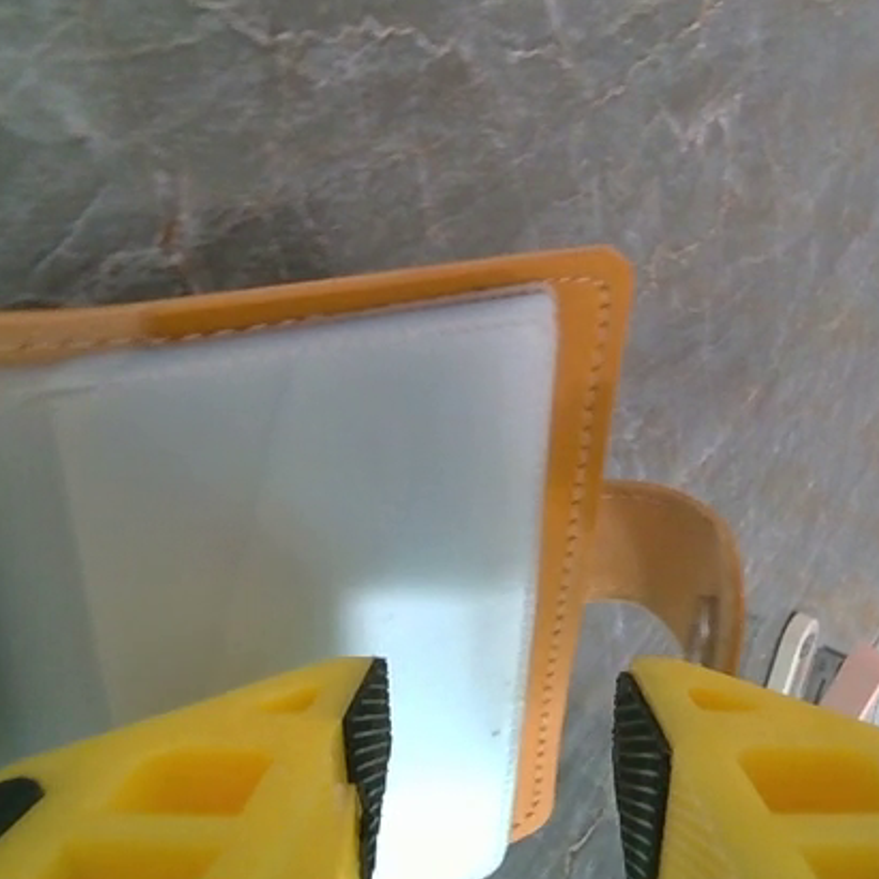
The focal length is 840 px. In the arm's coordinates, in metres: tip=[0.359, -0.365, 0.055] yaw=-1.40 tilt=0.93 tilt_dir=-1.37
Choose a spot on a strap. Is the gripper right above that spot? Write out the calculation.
Strap: at (664, 557)
Going straight down, the gripper lands at: (404, 641)
Offset right in the image ≈ 0.042 m
Offset up in the image ≈ -0.007 m (as if seen from straight overhead; perspective puts the point's pixel above the landing spot)
Image right, in the arm's axes = (cos(yaw), sin(yaw)) = (cos(-1.40), sin(-1.40)) = (0.170, -0.985)
Image up, in the arm's axes = (-sin(yaw), cos(yaw)) = (0.985, 0.170)
Move = offset right * image right + offset up * image up = 0.042 * (0.170, -0.985) + (-0.007) * (0.985, 0.170) = (0.000, -0.043) m
Target = tip + move = (0.359, -0.365) + (0.000, -0.043) = (0.359, -0.408) m
Distance to move = sqrt(0.000^2 + (-0.043)^2) = 0.043 m
Lined up (within 0.02 m)? 0.043 >= 0.02, so no
